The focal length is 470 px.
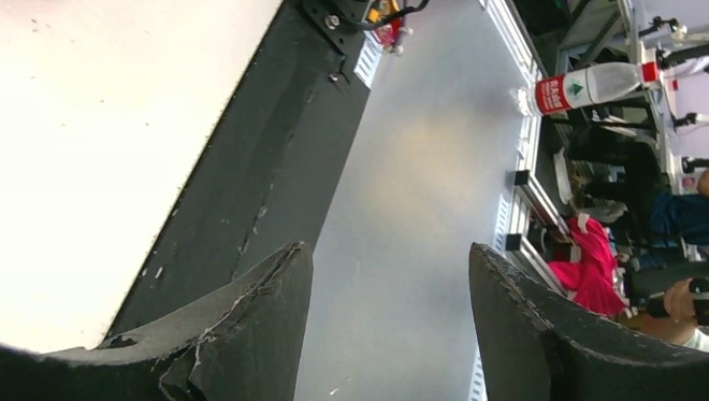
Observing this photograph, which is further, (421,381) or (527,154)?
(527,154)

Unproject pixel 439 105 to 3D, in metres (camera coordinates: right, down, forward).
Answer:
(0.117, -0.129, 0.627)

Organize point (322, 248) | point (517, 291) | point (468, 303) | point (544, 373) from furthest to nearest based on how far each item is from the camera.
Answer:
point (468, 303)
point (322, 248)
point (517, 291)
point (544, 373)

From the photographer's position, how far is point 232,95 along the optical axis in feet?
1.239

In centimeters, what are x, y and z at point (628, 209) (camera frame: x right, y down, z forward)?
(191.7, 6.0, 308.7)

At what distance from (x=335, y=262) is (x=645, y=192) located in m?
3.188

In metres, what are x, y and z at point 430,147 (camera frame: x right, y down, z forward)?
(0.098, -0.068, 0.595)

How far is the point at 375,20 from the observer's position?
51.6cm

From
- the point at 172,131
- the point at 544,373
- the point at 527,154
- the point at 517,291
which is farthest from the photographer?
the point at 527,154

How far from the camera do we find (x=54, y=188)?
0.906 feet

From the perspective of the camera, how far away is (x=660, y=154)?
247.6 centimetres

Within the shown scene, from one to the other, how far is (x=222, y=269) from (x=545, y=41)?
2.735 meters

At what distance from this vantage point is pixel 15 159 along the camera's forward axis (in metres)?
0.264

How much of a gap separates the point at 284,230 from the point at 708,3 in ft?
8.757

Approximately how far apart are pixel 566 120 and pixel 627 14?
0.776 m

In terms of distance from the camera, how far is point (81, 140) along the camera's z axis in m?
0.288

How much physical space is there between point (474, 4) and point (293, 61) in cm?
45.1

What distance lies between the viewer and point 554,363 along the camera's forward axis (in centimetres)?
6.8

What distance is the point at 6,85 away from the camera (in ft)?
0.867

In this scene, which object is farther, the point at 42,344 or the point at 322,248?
the point at 322,248

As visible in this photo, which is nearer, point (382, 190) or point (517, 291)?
point (517, 291)

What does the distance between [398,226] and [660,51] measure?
6.886ft

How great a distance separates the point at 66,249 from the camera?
0.278 meters
